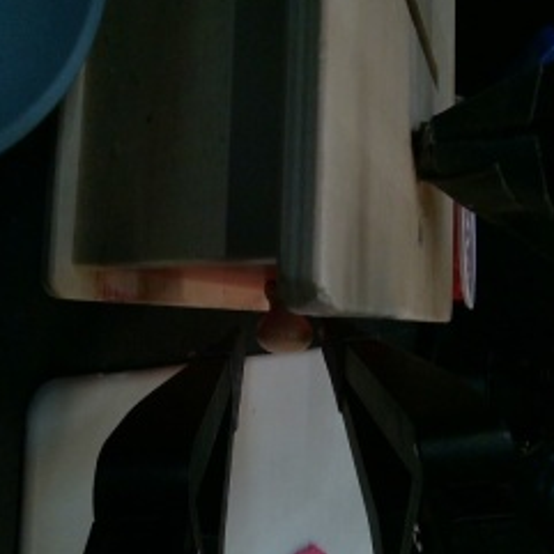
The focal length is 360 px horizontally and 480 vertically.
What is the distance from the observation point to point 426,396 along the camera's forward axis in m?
0.082

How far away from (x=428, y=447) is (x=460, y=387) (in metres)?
0.019

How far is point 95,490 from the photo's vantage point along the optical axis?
0.229 feet

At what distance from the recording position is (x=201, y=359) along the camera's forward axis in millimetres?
111

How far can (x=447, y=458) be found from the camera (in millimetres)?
72

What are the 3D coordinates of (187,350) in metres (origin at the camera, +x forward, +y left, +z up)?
(0.171, 0.043, -0.026)

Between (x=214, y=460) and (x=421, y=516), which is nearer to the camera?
(x=421, y=516)

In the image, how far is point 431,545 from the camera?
0.069 metres

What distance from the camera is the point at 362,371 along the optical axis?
0.101 metres

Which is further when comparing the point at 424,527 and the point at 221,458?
the point at 221,458

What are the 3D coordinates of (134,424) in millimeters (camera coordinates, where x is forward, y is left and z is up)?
(80, 32, -25)

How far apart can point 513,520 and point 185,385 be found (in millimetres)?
77

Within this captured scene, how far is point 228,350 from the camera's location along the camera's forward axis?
116 millimetres

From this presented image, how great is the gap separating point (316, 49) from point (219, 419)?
0.072 metres

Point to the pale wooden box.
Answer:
[187,145]

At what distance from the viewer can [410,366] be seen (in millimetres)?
96

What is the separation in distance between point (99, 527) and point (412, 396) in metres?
0.069
